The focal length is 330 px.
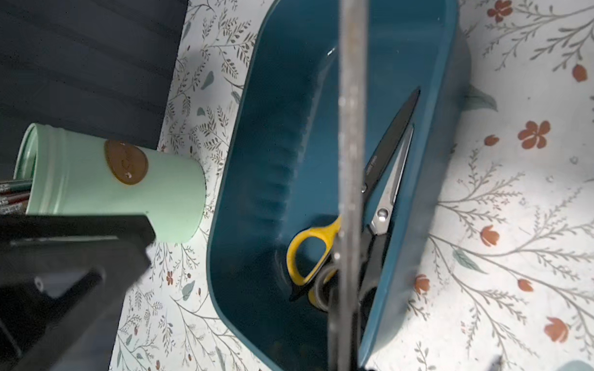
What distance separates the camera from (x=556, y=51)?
170 mm

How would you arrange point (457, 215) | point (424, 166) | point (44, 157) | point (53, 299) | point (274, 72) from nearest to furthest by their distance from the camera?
point (53, 299), point (424, 166), point (457, 215), point (274, 72), point (44, 157)

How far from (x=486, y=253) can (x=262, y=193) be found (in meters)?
0.182

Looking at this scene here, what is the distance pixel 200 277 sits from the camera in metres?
0.405

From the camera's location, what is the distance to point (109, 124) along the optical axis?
21.44 inches

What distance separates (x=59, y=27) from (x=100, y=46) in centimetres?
4.6

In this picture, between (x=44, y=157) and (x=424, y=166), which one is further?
(x=44, y=157)

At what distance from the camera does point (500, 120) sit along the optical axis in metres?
0.187

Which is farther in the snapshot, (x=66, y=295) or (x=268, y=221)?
(x=268, y=221)

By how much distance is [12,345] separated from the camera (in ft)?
0.404

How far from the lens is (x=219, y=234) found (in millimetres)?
271

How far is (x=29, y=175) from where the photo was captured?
373 mm

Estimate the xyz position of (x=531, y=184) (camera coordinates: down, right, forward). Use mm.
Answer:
(-1, 134, 169)

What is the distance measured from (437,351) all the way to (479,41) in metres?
0.191

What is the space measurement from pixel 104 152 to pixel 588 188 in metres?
0.404

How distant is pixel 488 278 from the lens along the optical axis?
178 millimetres

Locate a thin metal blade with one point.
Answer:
[352,116]

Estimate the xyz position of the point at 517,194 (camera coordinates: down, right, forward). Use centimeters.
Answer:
(0.4, 12.9, 17.4)
